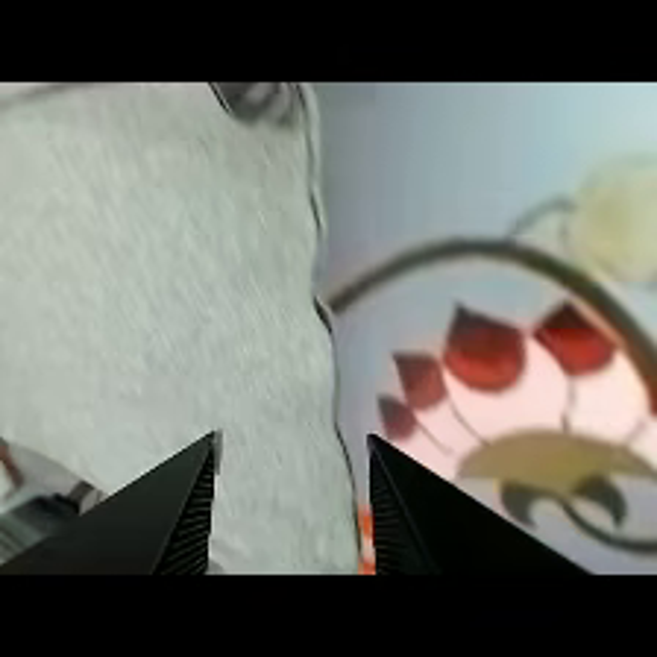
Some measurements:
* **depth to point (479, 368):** 22.8 cm
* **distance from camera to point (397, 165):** 22.1 cm
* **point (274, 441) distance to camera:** 33.3 cm
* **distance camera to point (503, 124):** 19.1 cm
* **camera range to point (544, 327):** 20.5 cm
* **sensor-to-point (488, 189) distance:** 20.1 cm
